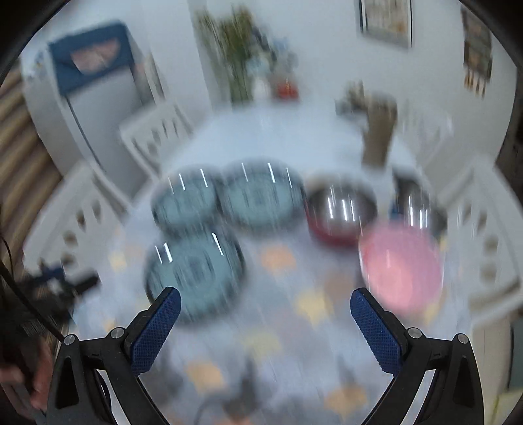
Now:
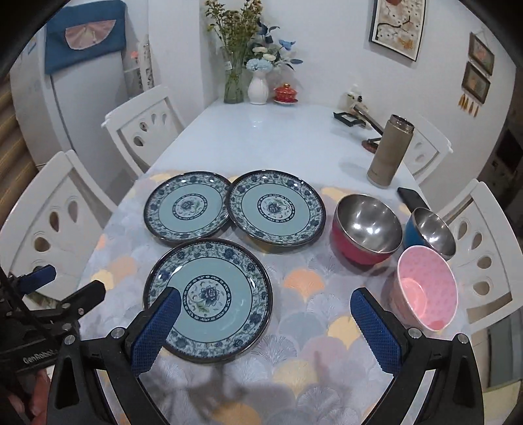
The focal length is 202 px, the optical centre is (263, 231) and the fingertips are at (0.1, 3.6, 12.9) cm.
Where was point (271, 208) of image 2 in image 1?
[257, 199]
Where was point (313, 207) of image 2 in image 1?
[296, 197]
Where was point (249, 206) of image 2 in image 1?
[238, 198]
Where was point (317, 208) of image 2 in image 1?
[299, 197]
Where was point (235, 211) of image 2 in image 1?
[224, 203]
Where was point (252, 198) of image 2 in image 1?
[241, 192]
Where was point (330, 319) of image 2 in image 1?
[298, 295]
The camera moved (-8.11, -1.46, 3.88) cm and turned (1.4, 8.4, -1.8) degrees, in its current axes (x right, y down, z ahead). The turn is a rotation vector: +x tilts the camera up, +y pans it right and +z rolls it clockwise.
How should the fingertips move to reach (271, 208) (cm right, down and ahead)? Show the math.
In image 1: (257, 199)
Lens distortion: small
Corrected for the turn = (257, 199) rotated by (-1.4, -8.4, 1.8) degrees = (228, 203)
Parallax in x = 228 - 271 = -43 px
Pixels from centre = 228 - 263 = -35 px
Depth = (focal length × move right - pixels from centre × move ahead) / parallax = (202 × (-8.11) - (-35) × 3.88) / (-43) = (-1638.22 - (-135.8)) / (-43) = -1502.42 / (-43) = 34.9 cm
Right of the camera = (x - centre x) × depth / focal length = (271 - 263) × 34.9 / 202 = 1.4 cm
Down from the camera = (y - centre y) × depth / focal length = (208 - 231) × 34.9 / 202 = -4.0 cm
From the fingertips = (right, down, depth) - fingertips = (1.4, -4.0, 34.9) - (0.1, 3.6, 12.9) = (1.3, -7.6, 22.0) cm
Between the fingers? no
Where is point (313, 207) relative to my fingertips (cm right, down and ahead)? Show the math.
In image 1: (296, 197)
Lens distortion: small
Corrected for the turn = (296, 197) rotated by (-1.4, -8.4, 1.8) degrees = (267, 203)
Parallax in x = 267 - 313 = -46 px
Pixels from centre = 267 - 263 = 4 px
Depth = (focal length × move right - pixels from centre × move ahead) / parallax = (202 × (-8.11) - 4 × 3.88) / (-46) = (-1638.22 - 15.52) / (-46) = -1653.74 / (-46) = 36.0 cm
Right of the camera ≈ 9.2 cm
Down from the camera ≈ -4.3 cm
From the fingertips = (right, down, depth) - fingertips = (9.2, -4.3, 36.0) - (0.1, 3.6, 12.9) = (9.1, -7.9, 23.1) cm
Between the fingers? no
